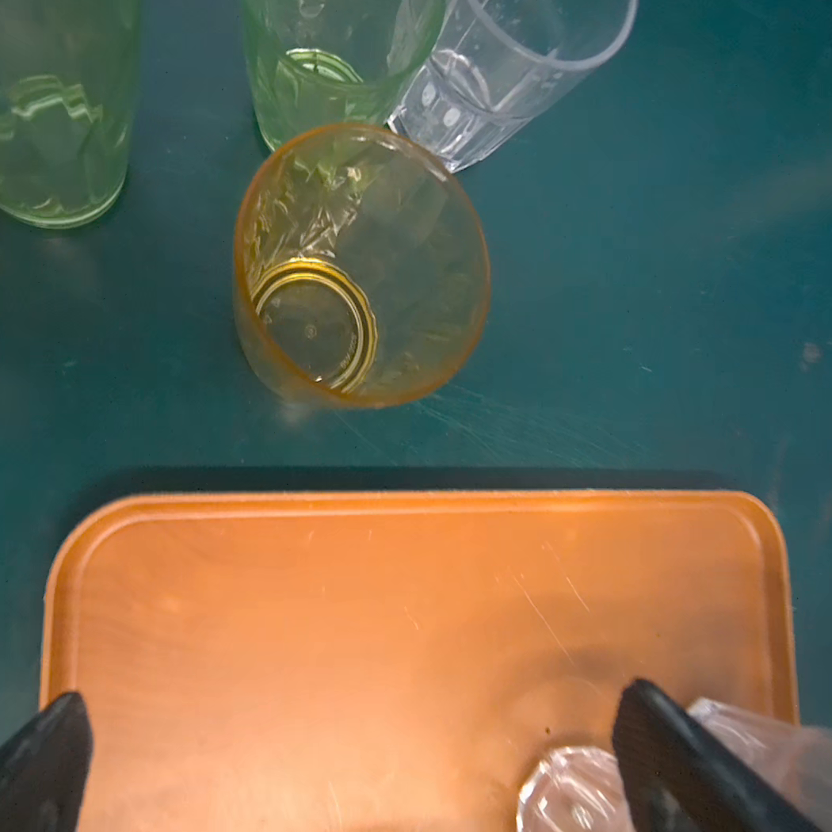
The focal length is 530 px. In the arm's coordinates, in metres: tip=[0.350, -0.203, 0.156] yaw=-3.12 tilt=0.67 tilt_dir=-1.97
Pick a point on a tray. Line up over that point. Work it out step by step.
Tray: at (176, 540)
Where the gripper would land: (242, 580)
Error right in the image ≈ -0.028 m
Error up in the image ≈ 0.017 m
Image right, in the arm's axes = (cos(yaw), sin(yaw)) = (cos(-3.12), sin(-3.12)) = (-1.000, -0.022)
Image up, in the arm's axes = (-sin(yaw), cos(yaw)) = (0.022, -1.000)
Move = error right * image right + error up * image up = -0.028 * (-1.000, -0.022) + 0.017 * (0.022, -1.000) = (0.028, -0.016) m
Target = tip + move = (0.350, -0.203) + (0.028, -0.016) = (0.378, -0.219) m
Distance to move = sqrt(0.028^2 + (-0.016)^2) = 0.032 m
Lined up already (within 0.02 m)? 0.032 >= 0.02, so no
